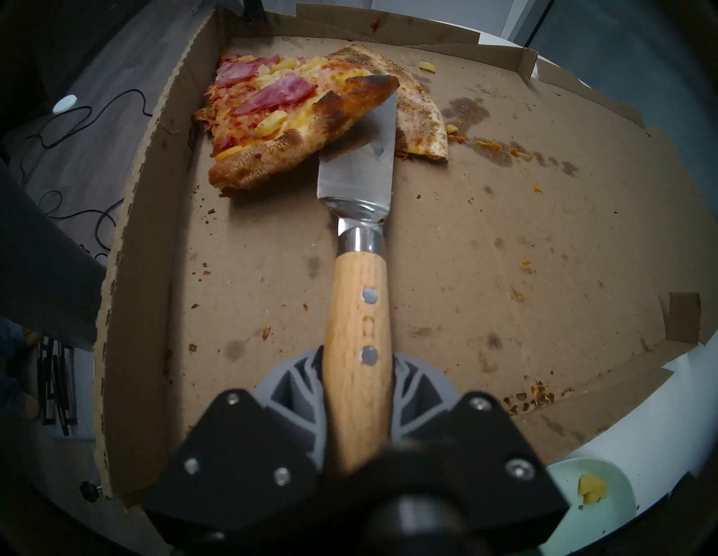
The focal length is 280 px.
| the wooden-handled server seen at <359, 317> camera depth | 106 mm |
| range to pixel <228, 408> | 73 mm |
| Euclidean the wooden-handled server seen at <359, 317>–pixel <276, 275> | 70 mm |
